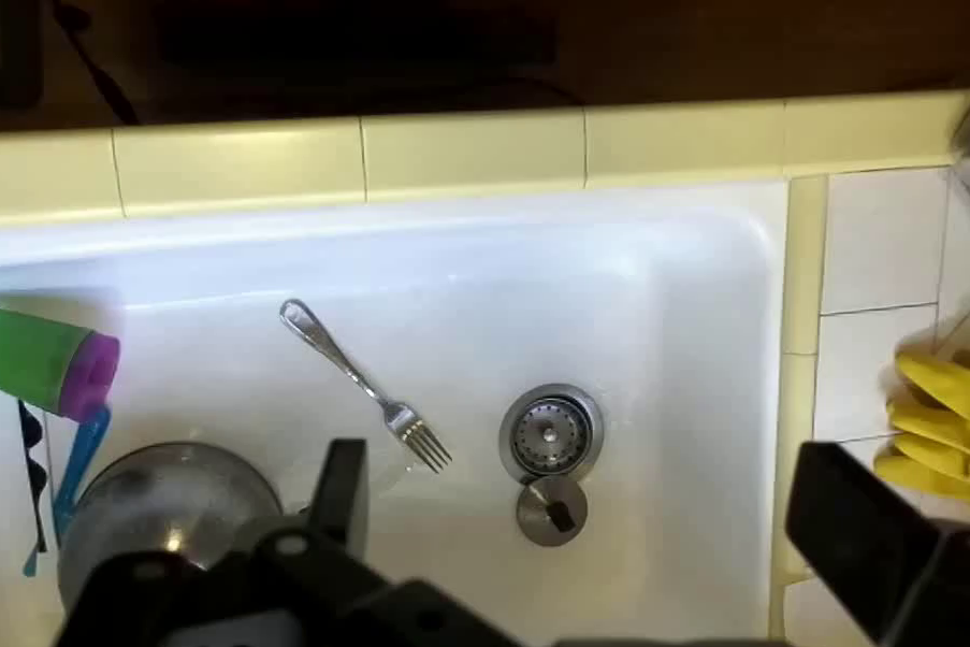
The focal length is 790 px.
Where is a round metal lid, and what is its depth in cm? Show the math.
Pixel: (539, 527)
Edge pixels: (516, 510), (588, 510)
Apparent span = 588 - 516 = 72 px
True span ~ 7.4 cm
Distance = focal length * true span / apparent span = 790 * 7.4 / 72 = 81.2 cm
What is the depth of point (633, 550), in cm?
84.4
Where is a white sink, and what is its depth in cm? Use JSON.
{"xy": [713, 321], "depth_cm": 72.3}
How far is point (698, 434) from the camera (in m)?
0.770
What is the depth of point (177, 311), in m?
0.693
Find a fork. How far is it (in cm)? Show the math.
Pixel: (347, 372)
Edge pixels: (285, 301), (445, 465)
Apparent span = sqrt((445 - 285)**2 + (465 - 301)**2) = 229 px
True span ~ 22.2 cm
Distance = focal length * true span / apparent span = 790 * 22.2 / 229 = 76.6 cm
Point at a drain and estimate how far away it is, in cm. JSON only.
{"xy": [535, 430], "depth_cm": 79.2}
